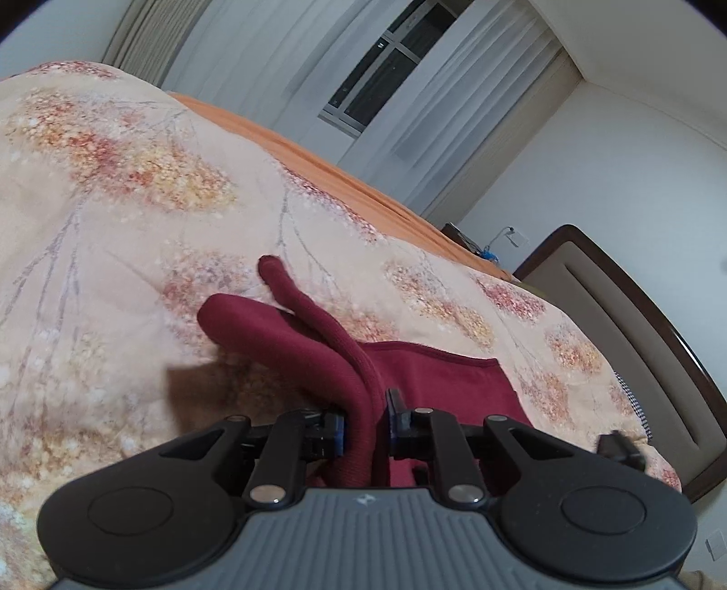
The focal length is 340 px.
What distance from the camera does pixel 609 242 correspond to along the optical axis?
66.66 inches

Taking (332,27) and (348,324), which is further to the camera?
(332,27)

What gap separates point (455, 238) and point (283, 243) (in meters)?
2.07

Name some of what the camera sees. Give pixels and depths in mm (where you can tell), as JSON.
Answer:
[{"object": "dark window", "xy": [395, 68]}, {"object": "orange sheet", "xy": [327, 168]}, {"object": "padded headboard", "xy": [636, 345], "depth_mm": 1311}]

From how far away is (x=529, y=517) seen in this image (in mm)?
51

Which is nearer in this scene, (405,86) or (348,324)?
(348,324)

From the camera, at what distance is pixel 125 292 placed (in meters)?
0.18

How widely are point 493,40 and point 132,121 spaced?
8.944 feet

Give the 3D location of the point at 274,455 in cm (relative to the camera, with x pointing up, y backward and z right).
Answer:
(-3.3, -7.3, -2.2)

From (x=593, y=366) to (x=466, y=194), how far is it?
220.6 cm

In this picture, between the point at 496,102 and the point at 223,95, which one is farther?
the point at 496,102

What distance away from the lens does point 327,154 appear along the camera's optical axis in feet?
7.40

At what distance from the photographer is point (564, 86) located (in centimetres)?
207.7

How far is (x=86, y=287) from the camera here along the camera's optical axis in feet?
0.53

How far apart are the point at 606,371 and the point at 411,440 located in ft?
3.48

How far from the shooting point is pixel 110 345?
0.511 ft

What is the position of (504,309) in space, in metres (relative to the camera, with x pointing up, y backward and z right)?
(0.015, -0.787, 0.335)

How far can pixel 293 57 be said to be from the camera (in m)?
1.69
